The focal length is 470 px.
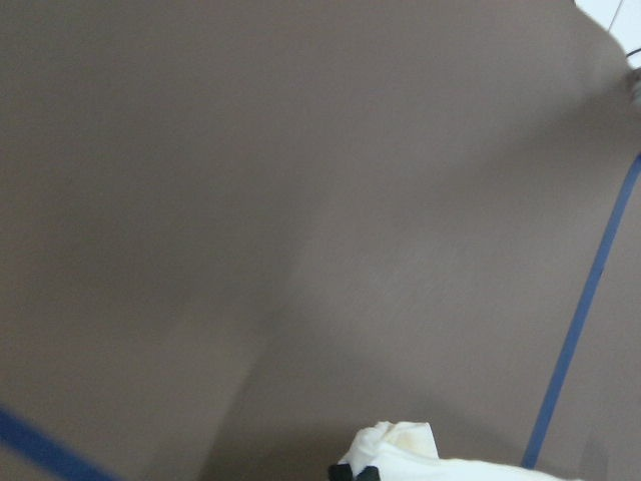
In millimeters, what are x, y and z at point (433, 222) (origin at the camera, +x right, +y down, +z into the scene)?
(65, -12, 272)

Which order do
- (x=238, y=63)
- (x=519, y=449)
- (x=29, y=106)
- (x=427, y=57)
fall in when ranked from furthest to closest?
(x=427, y=57)
(x=519, y=449)
(x=238, y=63)
(x=29, y=106)

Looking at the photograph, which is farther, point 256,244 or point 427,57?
point 427,57

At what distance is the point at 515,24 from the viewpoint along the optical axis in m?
0.326

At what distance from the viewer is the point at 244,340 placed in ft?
0.717

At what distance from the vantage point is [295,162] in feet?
0.801

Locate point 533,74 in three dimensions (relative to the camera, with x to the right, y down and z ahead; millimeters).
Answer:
(149, -118, 325)

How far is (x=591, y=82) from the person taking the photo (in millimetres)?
349

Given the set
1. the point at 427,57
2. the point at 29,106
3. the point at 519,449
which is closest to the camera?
the point at 29,106

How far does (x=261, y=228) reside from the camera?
231 millimetres

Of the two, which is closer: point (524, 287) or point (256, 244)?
point (256, 244)

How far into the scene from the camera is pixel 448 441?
0.252 meters

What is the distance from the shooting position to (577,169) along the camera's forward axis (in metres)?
0.328

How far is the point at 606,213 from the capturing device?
33.3cm

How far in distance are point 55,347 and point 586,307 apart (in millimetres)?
310

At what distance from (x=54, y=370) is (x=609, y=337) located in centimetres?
32.9

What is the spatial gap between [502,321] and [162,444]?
19.8 centimetres

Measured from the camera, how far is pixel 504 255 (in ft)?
0.949

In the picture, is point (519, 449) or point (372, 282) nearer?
point (372, 282)

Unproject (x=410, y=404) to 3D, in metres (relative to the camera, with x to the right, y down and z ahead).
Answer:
(0.047, 0.085, 0.247)

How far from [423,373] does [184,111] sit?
0.183 metres

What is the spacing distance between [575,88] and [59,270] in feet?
1.157

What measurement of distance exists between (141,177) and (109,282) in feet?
0.161
